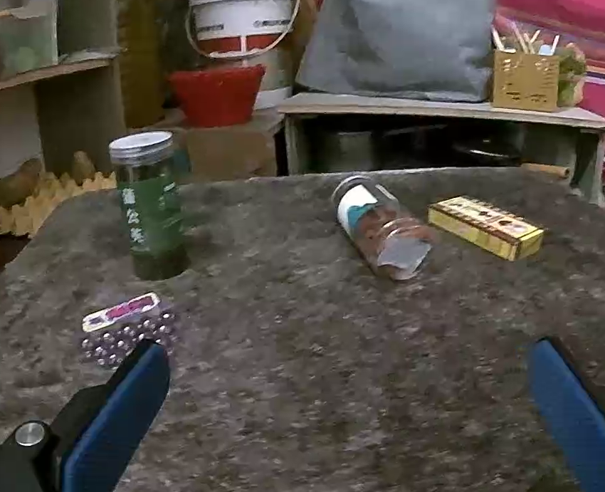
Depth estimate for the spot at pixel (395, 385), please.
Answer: 26.0 centimetres.
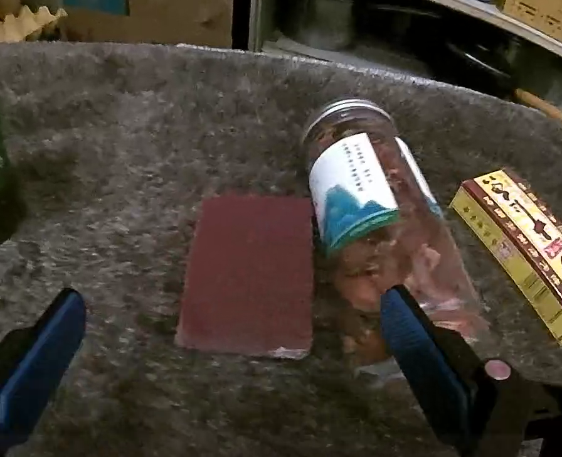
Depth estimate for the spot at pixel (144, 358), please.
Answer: 14.5 centimetres.
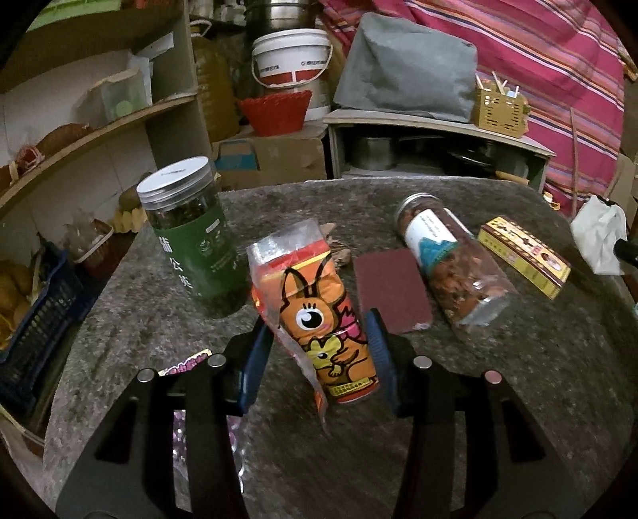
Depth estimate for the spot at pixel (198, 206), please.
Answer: 15.0 centimetres.
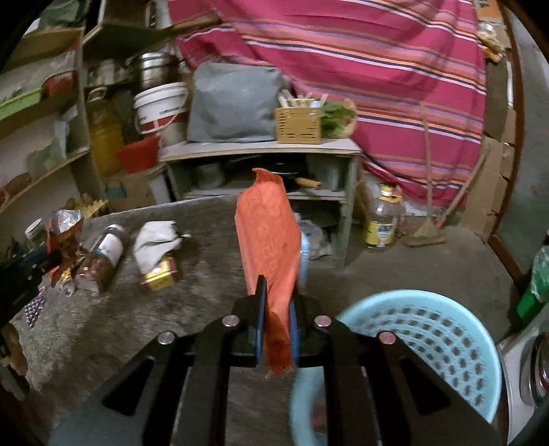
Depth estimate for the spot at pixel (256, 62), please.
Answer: 79.9 centimetres.
